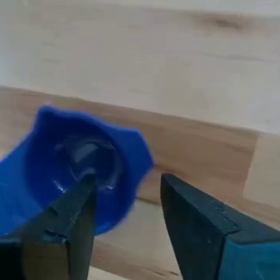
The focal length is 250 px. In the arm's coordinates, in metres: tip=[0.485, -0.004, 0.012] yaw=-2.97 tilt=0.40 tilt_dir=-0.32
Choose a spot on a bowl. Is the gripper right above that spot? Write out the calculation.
Bowl: pixel (79, 159)
Where the gripper would land: (132, 183)
Gap right in the image ~ -0.028 m
Gap up in the image ~ 0.006 m
Image right, in the arm's axes = (cos(yaw), sin(yaw)) = (cos(-2.97), sin(-2.97)) = (-0.985, -0.171)
Image up, in the arm's axes = (-sin(yaw), cos(yaw)) = (0.171, -0.985)
Move = gap right * image right + gap up * image up = -0.028 * (-0.985, -0.171) + 0.006 * (0.171, -0.985) = (0.029, -0.001) m
Target = tip + move = (0.485, -0.004) + (0.029, -0.001) = (0.514, -0.005) m
Distance to move = sqrt(0.029**2 + (-0.001)**2) = 0.029 m
Lined up (within 0.02 m)? 0.029 >= 0.02, so no
